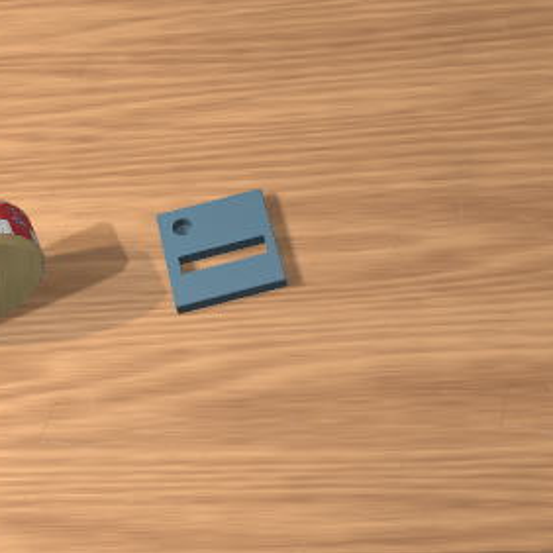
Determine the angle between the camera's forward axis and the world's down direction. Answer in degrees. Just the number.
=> 29
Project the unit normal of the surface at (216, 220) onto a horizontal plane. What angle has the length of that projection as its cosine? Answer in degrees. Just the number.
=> 90
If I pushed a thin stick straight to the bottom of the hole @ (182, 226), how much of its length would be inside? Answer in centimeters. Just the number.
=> 0.8
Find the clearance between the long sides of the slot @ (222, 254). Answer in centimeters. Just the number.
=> 1.3
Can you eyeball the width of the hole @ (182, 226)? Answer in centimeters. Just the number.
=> 1.3
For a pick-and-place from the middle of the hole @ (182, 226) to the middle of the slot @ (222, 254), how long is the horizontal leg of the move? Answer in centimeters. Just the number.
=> 3.3
